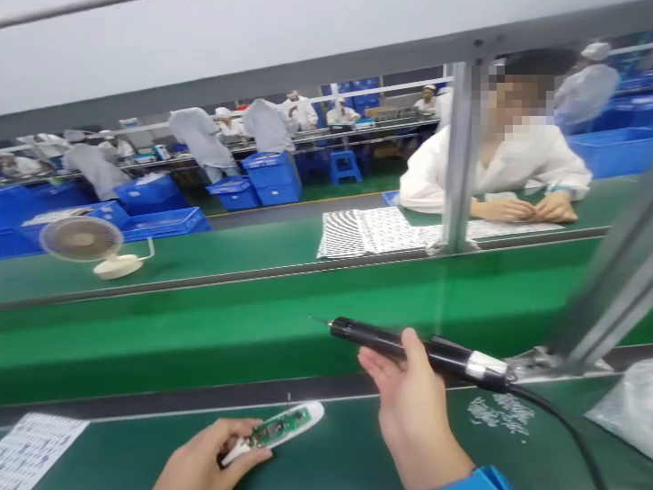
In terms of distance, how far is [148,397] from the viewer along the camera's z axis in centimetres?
43.3

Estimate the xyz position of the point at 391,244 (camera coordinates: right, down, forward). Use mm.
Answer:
(169, 0, 709)

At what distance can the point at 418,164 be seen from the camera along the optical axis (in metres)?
0.88

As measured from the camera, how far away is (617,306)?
0.23 metres

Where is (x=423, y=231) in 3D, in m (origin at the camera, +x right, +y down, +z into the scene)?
(0.267, -0.051, 0.755)

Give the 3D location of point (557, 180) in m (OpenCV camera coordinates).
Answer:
(0.655, -0.243, 0.770)

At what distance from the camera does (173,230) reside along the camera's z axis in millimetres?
2231

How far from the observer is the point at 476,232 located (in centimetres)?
68.3

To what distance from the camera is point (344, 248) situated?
720 millimetres

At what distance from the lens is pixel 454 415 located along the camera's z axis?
1.041 ft

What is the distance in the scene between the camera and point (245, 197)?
3478 millimetres

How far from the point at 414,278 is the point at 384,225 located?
0.956 feet

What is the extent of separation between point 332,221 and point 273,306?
437mm

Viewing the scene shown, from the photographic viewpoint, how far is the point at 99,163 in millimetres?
3850
